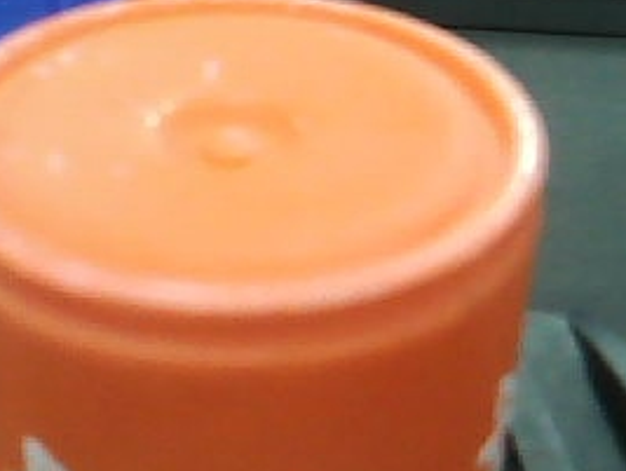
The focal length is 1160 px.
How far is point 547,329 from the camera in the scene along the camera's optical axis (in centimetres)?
12.2

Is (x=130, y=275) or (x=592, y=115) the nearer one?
(x=130, y=275)

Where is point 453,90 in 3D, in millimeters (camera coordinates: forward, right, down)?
(95, 11, -12)

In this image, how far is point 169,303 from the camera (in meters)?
0.075

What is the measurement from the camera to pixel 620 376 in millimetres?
110

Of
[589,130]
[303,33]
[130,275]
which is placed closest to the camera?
[130,275]

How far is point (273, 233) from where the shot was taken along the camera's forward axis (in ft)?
0.254

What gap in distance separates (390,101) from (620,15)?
0.986 meters

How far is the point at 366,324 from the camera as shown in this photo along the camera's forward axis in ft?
0.251

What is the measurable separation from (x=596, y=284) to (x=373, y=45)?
0.598m

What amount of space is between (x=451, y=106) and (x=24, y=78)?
3.5 cm

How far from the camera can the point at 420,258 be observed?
7.6cm

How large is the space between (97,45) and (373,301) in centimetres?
3.9

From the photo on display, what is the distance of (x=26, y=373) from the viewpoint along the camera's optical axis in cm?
8.0

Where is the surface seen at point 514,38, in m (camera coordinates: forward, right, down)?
(1.043, 0.180, -0.176)

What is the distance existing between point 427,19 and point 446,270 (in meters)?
1.003

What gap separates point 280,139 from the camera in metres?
0.085

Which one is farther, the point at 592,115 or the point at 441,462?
the point at 592,115

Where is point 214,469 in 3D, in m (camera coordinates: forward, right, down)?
(0.082, -0.007, 0.016)

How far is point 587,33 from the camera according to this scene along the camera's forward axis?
1040 mm

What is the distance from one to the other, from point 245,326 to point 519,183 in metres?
0.023

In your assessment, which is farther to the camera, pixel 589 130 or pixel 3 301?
pixel 589 130

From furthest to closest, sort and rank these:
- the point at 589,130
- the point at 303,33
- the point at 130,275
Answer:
the point at 589,130, the point at 303,33, the point at 130,275
